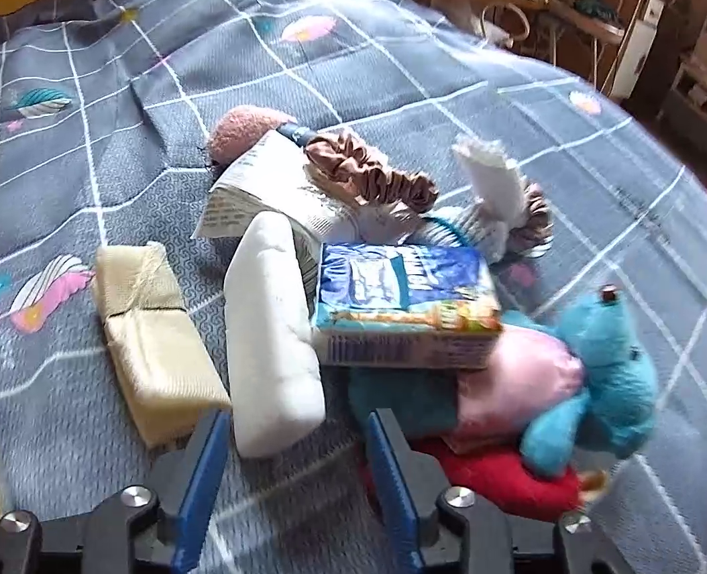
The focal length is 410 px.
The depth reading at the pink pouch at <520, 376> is 6.3 inches.
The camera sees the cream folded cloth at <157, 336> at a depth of 6.7 inches.
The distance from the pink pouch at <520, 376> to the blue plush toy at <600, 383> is 1.5 inches.
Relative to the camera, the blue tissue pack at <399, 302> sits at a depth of 6.2 inches.
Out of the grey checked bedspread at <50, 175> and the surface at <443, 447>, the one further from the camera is the grey checked bedspread at <50, 175>.
